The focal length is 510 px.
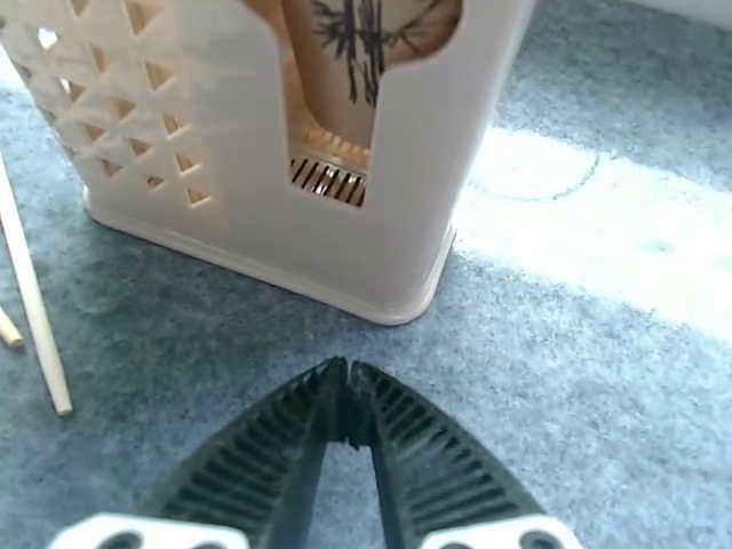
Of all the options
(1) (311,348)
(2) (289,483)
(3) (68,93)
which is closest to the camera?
(2) (289,483)

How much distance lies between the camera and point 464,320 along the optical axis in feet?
0.631

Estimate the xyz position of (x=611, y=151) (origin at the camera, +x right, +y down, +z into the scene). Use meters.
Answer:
(0.114, -0.061, 0.255)

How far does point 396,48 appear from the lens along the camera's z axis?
105mm

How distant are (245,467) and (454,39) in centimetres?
8.4

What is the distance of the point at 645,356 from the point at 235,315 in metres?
0.151

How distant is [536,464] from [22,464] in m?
0.155

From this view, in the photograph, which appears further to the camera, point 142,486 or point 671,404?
point 671,404

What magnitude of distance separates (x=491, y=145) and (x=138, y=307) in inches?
6.69

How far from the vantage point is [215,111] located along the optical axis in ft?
0.429

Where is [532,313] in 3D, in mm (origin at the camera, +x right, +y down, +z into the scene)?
(59, 15, 197)

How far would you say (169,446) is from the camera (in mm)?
156

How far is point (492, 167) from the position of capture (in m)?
0.240

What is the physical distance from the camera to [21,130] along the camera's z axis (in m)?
0.219

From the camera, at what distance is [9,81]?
0.235 metres

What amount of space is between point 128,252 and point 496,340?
14.0 cm

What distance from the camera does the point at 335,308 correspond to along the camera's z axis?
0.189m

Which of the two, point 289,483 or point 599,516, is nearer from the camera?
point 289,483

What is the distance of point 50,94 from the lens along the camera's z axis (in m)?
0.149

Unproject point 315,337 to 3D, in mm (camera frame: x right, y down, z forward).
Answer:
(-23, 22, 181)

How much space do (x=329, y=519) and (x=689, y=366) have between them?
0.463 feet

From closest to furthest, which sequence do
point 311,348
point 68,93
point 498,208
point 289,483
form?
1. point 289,483
2. point 68,93
3. point 311,348
4. point 498,208

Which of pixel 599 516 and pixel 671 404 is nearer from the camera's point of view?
pixel 599 516
